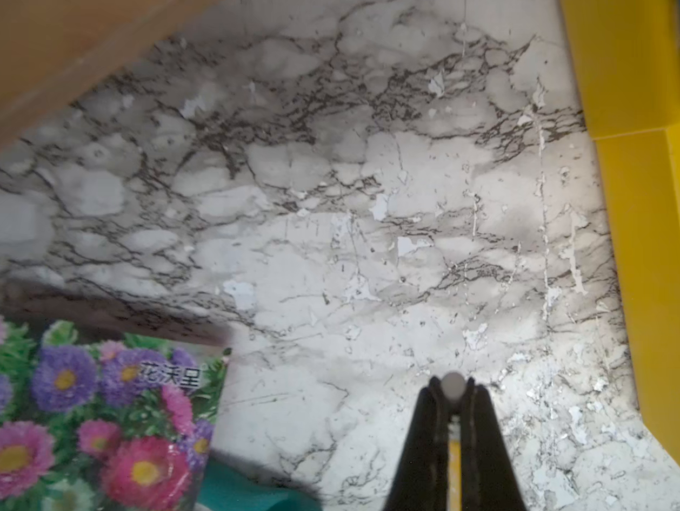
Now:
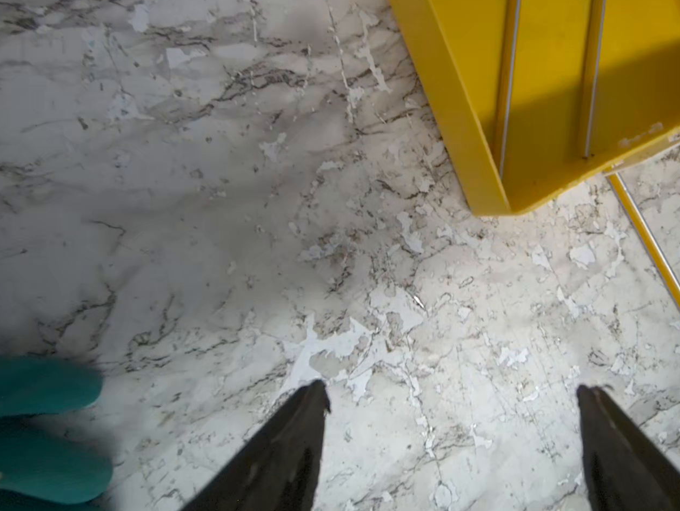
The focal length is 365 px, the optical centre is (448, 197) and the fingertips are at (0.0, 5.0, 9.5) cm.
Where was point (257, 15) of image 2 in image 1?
[478, 211]
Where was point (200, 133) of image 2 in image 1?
[416, 317]
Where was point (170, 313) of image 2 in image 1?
[375, 464]
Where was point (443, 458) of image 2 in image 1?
out of view
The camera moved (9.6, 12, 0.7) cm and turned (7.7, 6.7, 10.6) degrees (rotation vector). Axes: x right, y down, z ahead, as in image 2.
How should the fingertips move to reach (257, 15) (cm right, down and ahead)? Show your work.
Same point in image 1: (478, 211)
Lens distortion: small
Corrected for the turn = (478, 211) rotated by (-7.7, -6.7, -10.6) degrees = (442, 258)
Disparity in y = 258 - 15 = 243 px
Pixels from centre = 258 - 197 = 61 px
Depth = (focal length × move down - pixels from centre × move ahead) / disparity = (365 × 12 - 61 × 0.7) / 243 = (4380 - 42.7) / 243 = 4337.3 / 243 = 17.8 cm
Right of the camera ≈ -9.3 cm
Down from the camera ≈ -8.4 cm
Offset = (right, down, depth) - fingertips = (-9.3, -8.4, 17.8) - (0.0, 5.0, 9.5) = (-9.3, -13.4, 8.3) cm
Would the fingertips close on that exact spot? no
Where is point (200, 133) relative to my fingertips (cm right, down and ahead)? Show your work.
Same point in image 1: (416, 317)
Lens distortion: small
Corrected for the turn = (416, 317) rotated by (-7.7, -6.7, -10.6) degrees = (399, 385)
Disparity in y = 385 - 133 = 252 px
Pixels from centre = 385 - 197 = 188 px
Depth = (focal length × move down - pixels from centre × move ahead) / disparity = (365 × 12 - 188 × 0.7) / 252 = (4380 - 131.6) / 252 = 4248.4 / 252 = 16.9 cm
Right of the camera ≈ -11.5 cm
Down from the camera ≈ -2.8 cm
Offset = (right, down, depth) - fingertips = (-11.5, -2.8, 16.9) - (0.0, 5.0, 9.5) = (-11.5, -7.8, 7.4) cm
Would the fingertips close on that exact spot? no
